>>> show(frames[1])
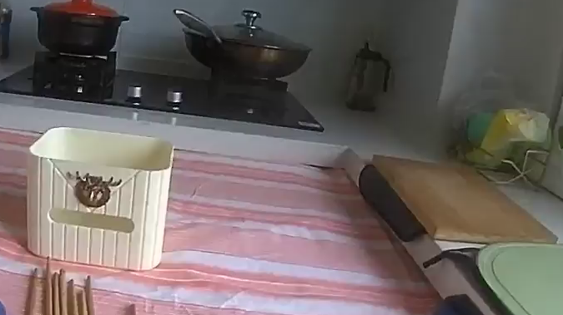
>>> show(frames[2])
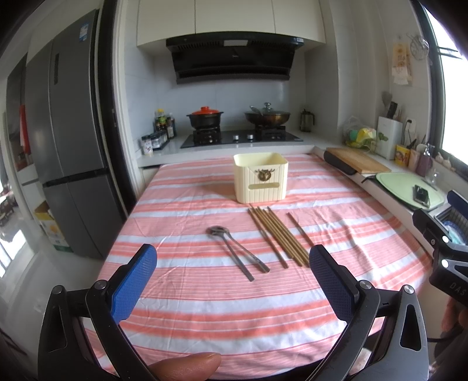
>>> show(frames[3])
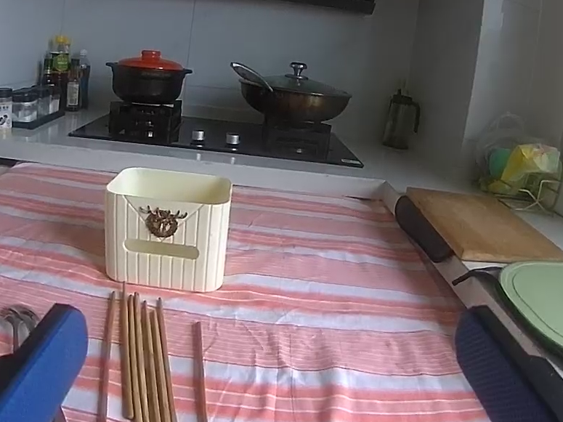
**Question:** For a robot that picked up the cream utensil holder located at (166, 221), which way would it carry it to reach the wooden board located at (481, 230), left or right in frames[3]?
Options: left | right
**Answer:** right

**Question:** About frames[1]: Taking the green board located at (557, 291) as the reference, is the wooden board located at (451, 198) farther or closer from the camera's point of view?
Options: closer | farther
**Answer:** farther

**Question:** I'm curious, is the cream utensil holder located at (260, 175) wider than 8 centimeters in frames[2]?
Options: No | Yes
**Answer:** Yes

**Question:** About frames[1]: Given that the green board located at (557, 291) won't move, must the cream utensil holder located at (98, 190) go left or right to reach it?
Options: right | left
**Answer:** right

